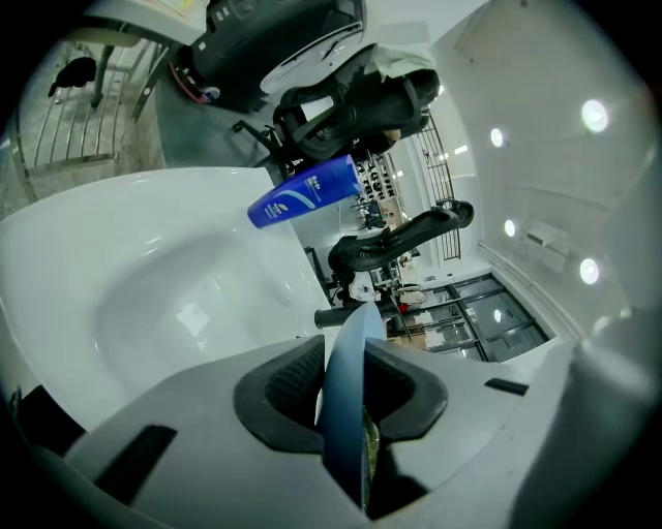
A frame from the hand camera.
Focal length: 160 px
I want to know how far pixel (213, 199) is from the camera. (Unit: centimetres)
Roughly 17.7 centimetres from the viewpoint.
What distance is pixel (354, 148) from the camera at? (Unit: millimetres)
The camera is 890 millimetres from pixel (354, 148).
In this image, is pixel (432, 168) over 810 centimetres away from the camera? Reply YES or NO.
NO
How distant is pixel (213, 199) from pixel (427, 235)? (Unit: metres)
Best guess: 0.751 metres.
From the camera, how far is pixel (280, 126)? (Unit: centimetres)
Roughly 65.7 centimetres.
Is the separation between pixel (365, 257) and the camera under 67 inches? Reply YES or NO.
YES
